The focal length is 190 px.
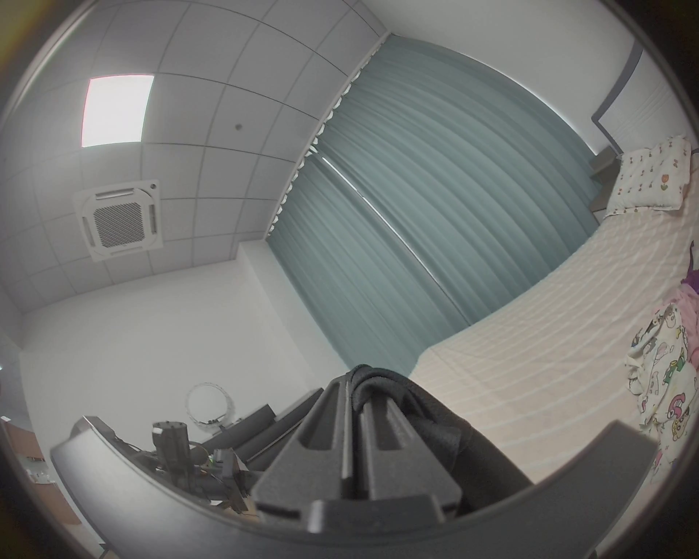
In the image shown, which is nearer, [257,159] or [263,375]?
[257,159]

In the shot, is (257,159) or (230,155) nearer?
(230,155)

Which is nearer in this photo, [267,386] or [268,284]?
[267,386]

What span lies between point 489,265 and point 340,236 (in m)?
1.48

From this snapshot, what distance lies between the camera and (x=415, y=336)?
69.65 inches

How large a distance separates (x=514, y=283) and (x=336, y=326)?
1.98 m

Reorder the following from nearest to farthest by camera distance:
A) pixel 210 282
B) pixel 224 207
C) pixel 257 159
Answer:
pixel 257 159, pixel 224 207, pixel 210 282

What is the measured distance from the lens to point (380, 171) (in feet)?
5.28

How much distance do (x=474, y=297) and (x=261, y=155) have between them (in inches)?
100.91

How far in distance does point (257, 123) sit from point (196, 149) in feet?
2.16

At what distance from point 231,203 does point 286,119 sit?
1189mm

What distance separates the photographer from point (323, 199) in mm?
2090

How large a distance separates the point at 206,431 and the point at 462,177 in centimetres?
335.1

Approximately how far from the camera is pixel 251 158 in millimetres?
1713

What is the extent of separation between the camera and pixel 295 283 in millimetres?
2748

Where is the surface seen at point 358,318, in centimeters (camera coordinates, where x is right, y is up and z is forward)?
(11.7, -43.8, 215.2)

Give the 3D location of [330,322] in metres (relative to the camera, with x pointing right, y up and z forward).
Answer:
(-0.241, -0.555, 2.456)

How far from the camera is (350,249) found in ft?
6.60

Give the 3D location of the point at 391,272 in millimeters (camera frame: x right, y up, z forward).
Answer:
(411, 71, 1783)

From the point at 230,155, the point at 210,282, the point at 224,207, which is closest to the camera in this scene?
the point at 230,155

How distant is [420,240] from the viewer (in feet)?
5.08

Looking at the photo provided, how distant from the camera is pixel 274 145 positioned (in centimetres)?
176.4

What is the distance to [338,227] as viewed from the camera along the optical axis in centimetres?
205.1
